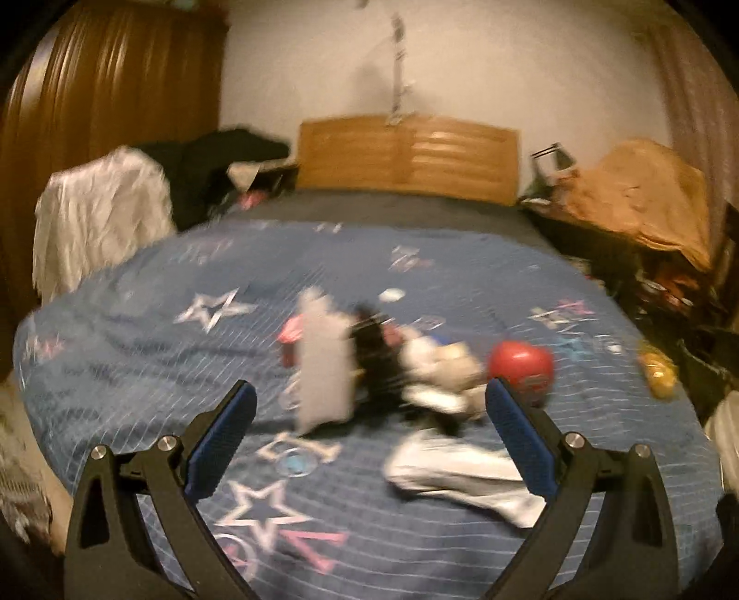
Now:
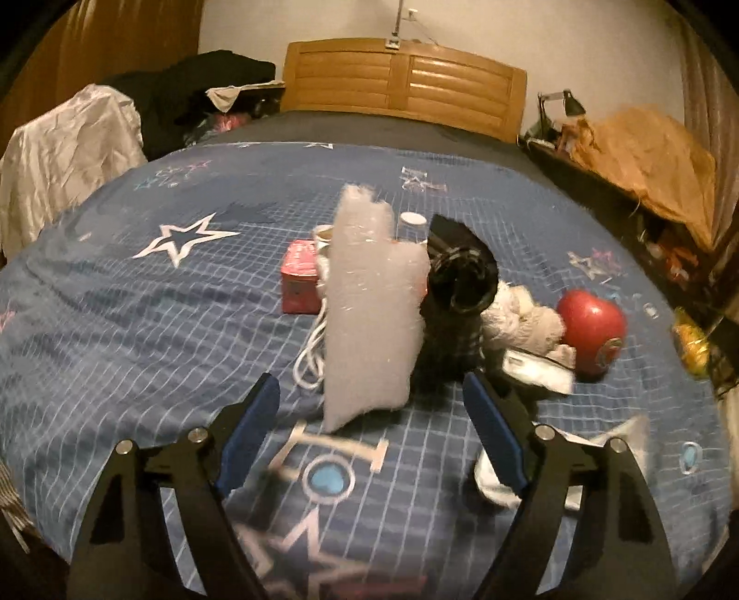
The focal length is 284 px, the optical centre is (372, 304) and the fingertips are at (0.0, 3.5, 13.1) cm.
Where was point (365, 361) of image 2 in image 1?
[317, 387]
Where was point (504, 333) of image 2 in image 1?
[423, 376]
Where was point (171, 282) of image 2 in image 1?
[204, 341]
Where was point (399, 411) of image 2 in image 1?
[347, 425]
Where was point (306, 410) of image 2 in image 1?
[287, 421]
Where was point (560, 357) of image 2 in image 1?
[477, 393]
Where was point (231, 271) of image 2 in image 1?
[249, 335]
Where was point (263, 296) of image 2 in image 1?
[271, 353]
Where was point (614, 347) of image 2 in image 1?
[537, 383]
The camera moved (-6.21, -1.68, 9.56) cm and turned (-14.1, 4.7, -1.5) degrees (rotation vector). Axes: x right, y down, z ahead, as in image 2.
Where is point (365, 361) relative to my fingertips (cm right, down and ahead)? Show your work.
Match in image 1: (317, 387)
Lens distortion: small
Corrected for the turn = (317, 387) rotated by (14.1, -4.7, 1.5) degrees = (294, 314)
Shift in x = 294 − 365 = -71 px
Pixels from centre = 294 − 372 = -78 px
Depth = (focal length × move right − pixels from centre × move ahead) / shift = (284 × (-6.21) − (-78) × 9.56) / (-71) = (-1763.64 − (-745.68)) / (-71) = -1017.96 / (-71) = 14.3 cm
Right of the camera = (x − centre x) × depth / focal length = (365 − 372) × 14.3 / 284 = -0.4 cm
Down from the camera = (y − centre y) × depth / focal length = (361 − 304) × 14.3 / 284 = 2.9 cm
Offset = (right, down, depth) − fingertips = (-0.4, 2.9, 14.3) − (0.0, 3.5, 13.1) = (-0.4, -0.6, 1.2) cm
Between the fingers? maybe
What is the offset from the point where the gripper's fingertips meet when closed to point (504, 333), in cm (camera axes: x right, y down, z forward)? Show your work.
Match in image 1: (423, 376)
Lens distortion: too large to triangulate
Estimated depth ≈ 17.2 cm
Right of the camera ≈ 8.7 cm
Down from the camera ≈ 1.9 cm
Offset = (right, down, depth) − fingertips = (8.7, 1.9, 17.2) − (0.0, 3.5, 13.1) = (8.7, -1.6, 4.1) cm
Between the fingers? no
